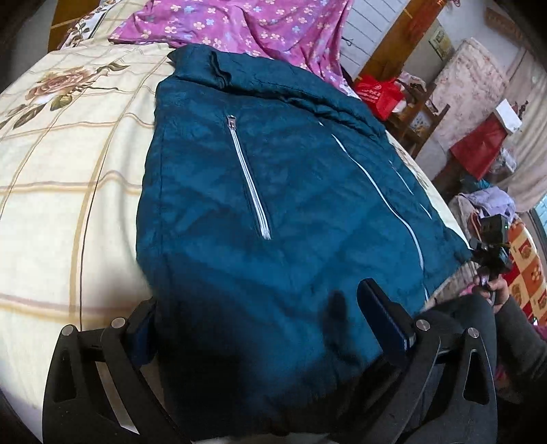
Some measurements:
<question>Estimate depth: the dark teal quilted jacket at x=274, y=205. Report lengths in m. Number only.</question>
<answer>0.160</answer>
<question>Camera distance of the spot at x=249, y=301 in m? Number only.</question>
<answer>0.107</answer>
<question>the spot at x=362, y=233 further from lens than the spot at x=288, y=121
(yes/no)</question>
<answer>no</answer>
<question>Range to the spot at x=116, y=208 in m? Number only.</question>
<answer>0.117</answer>
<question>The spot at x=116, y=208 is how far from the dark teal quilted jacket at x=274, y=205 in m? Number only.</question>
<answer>0.117</answer>
